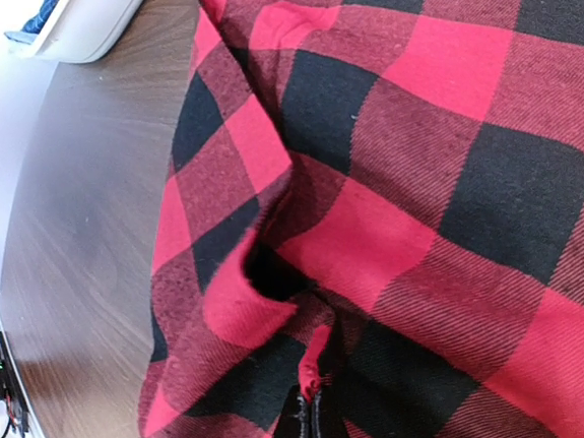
the surface at column 152, row 364 or the surface at column 178, row 365 in front - The surface at column 178, row 365
the surface at column 570, row 305/the surface at column 320, row 308 farther from lens - The surface at column 320, row 308
the surface at column 294, row 299 distance from lens - 115 mm
camera range to the surface at column 437, row 29 - 109 mm
dist the surface at column 178, row 365 to the surface at column 22, row 221 - 444 mm
camera depth of the surface at column 22, row 221 - 392 mm
line length the surface at column 320, row 308 to the surface at column 437, row 29 - 111 mm
